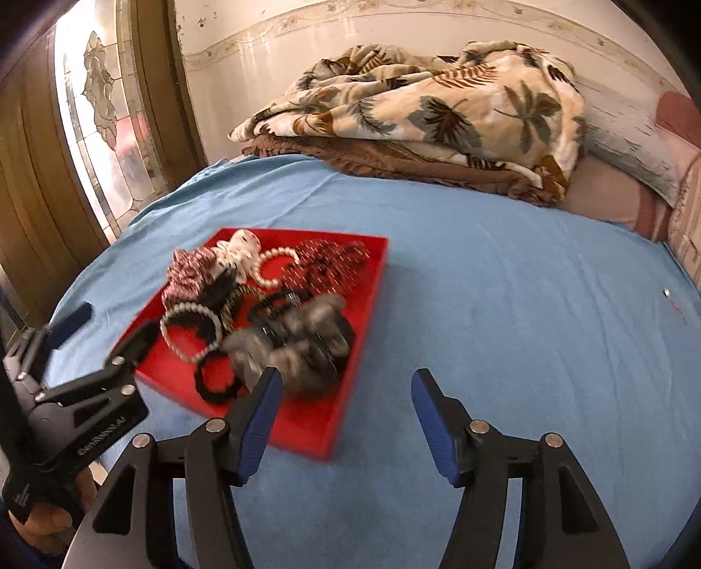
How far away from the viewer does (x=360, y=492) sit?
144mm

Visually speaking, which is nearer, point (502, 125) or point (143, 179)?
point (502, 125)

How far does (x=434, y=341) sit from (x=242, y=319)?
18.4cm

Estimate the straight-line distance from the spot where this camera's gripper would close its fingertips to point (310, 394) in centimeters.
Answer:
4.5

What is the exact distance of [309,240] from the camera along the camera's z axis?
300 mm

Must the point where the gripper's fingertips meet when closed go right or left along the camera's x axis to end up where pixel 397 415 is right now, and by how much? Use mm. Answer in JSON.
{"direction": "right", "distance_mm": 36}

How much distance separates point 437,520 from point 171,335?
29.5cm

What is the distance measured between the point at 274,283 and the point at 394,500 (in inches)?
9.31

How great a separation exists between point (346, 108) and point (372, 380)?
0.55 metres

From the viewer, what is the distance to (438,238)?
34.6cm

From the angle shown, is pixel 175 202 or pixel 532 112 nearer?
pixel 532 112

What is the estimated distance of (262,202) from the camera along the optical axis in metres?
0.48

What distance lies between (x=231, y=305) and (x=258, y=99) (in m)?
1.03

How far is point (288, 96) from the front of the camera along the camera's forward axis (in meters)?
0.61

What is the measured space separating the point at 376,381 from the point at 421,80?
0.61 metres

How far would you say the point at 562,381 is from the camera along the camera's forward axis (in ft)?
0.58

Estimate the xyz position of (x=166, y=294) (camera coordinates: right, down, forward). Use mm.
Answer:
(-169, -8, 213)

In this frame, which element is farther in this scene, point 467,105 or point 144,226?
point 144,226

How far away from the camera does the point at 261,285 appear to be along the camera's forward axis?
0.29m

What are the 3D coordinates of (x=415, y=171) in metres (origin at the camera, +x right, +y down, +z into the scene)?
(0.144, -0.271, 0.497)

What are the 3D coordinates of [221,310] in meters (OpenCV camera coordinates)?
(-0.119, 0.008, 0.238)

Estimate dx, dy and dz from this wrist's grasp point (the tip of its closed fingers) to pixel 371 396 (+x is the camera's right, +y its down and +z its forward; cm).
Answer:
(1.8, 3.5, 6.8)

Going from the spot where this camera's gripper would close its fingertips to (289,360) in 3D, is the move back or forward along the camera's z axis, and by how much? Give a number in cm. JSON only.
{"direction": "forward", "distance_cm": 2.3}

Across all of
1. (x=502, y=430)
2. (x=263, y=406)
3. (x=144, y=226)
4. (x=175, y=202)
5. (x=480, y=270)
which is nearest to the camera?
(x=263, y=406)

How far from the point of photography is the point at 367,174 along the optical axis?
53.8 cm

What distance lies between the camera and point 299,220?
0.41m

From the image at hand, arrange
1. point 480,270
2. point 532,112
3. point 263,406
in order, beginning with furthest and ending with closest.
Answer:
point 532,112
point 480,270
point 263,406
